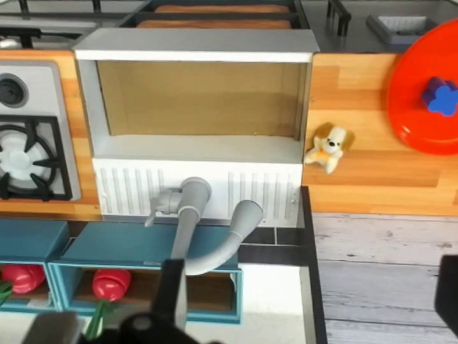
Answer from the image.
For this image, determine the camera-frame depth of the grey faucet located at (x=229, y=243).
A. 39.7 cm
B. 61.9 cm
B

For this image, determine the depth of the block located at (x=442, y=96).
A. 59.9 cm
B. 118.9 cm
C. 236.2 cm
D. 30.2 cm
A

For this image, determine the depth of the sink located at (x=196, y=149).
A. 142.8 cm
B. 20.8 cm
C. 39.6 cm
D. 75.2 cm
D

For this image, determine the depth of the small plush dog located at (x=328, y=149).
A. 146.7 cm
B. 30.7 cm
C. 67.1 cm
C

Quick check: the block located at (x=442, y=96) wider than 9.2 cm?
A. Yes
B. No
B

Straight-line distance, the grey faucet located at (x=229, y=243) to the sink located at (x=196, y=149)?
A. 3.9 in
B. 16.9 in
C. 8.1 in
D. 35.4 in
C

